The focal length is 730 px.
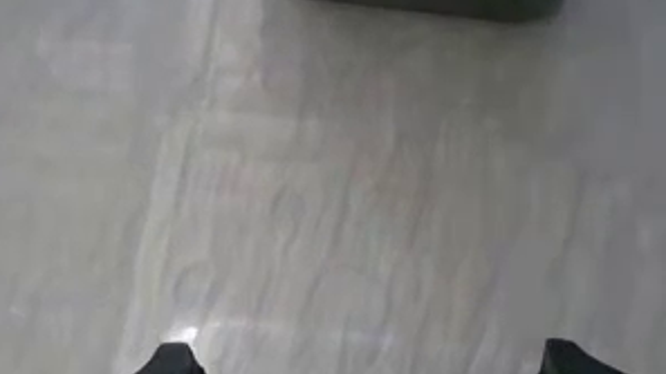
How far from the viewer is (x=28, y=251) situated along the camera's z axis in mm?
261

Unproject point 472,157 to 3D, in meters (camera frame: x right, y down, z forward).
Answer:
(0.052, -0.010, 0.277)

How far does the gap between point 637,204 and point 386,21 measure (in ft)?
0.391

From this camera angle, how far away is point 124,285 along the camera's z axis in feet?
0.843

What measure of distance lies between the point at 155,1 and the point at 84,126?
0.061 m

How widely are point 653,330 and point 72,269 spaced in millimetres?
207

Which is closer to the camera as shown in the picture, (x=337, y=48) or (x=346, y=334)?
(x=346, y=334)

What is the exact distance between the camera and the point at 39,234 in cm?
26.4

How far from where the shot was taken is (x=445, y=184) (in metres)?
0.273

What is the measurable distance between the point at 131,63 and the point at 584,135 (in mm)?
178

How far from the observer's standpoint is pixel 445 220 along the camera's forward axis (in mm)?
268

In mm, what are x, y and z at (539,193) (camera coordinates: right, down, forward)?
(76, 3, 272)

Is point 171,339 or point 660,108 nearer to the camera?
point 171,339

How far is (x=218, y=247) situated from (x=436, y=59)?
11.3 cm

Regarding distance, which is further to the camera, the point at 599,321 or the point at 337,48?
the point at 337,48

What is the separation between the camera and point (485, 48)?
29.5 centimetres

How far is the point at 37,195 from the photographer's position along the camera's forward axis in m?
0.269

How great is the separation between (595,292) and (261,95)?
14.4cm

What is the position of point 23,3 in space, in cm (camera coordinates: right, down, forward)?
(-12.8, -7.5, 30.0)

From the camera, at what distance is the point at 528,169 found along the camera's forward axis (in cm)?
27.6

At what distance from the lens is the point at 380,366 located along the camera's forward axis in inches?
9.76
